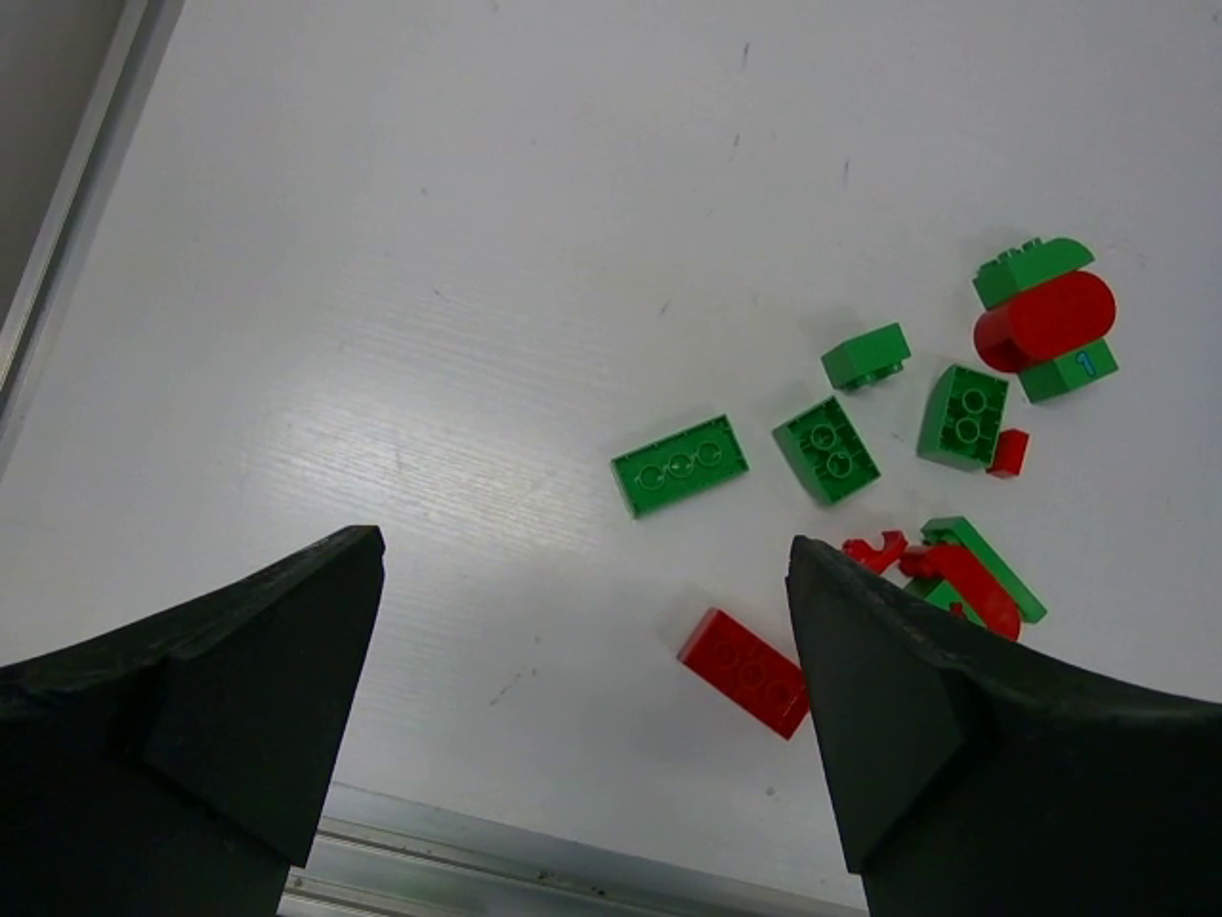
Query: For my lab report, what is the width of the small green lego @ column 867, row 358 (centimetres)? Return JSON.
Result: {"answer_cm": 2.4}
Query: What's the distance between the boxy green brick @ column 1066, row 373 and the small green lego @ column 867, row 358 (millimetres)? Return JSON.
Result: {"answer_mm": 107}
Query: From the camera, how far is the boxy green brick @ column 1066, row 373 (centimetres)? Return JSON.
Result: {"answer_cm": 38.2}
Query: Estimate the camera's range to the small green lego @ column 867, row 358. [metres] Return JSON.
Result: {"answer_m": 0.372}
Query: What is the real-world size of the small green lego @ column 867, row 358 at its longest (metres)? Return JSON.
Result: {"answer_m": 0.040}
